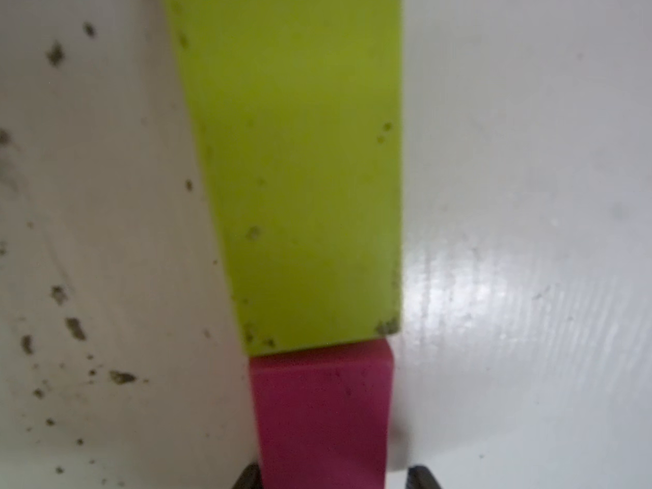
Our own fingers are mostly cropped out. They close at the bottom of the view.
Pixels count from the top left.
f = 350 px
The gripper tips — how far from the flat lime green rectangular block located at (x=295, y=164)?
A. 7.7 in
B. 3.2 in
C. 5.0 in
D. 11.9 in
B. 3.2 in
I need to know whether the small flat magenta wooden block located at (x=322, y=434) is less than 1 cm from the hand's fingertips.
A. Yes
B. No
B. No
